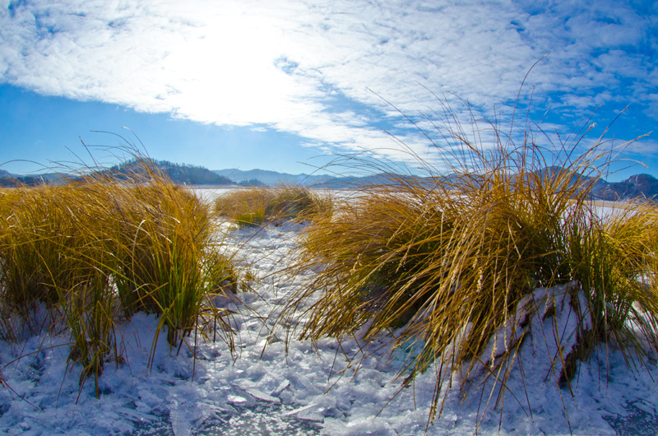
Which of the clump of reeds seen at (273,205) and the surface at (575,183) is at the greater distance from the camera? the clump of reeds seen at (273,205)
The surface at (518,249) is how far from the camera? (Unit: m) approx. 1.80 metres
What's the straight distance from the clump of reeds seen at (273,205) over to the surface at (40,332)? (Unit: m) approx. 3.51 metres
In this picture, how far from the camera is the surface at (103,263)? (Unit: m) approx. 1.82 metres
